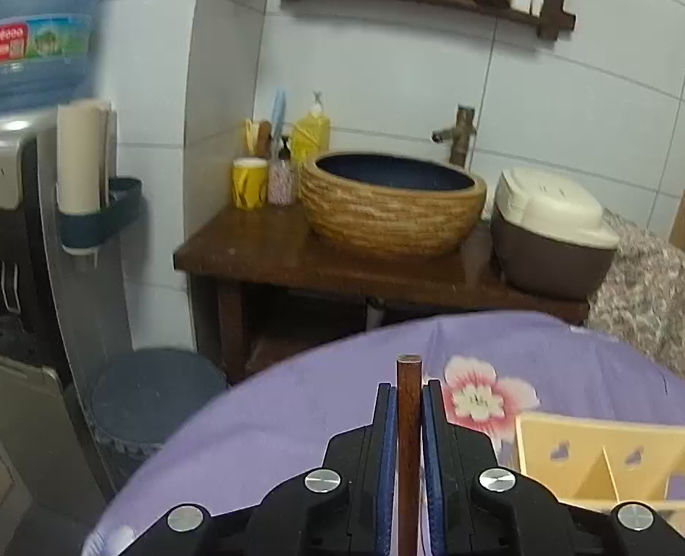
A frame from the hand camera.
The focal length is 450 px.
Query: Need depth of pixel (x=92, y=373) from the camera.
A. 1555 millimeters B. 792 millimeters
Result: B
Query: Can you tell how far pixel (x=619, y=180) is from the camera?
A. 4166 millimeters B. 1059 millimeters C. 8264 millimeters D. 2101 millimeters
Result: B
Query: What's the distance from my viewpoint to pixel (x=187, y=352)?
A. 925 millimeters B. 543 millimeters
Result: A
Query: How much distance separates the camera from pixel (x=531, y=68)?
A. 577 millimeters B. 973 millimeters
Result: B
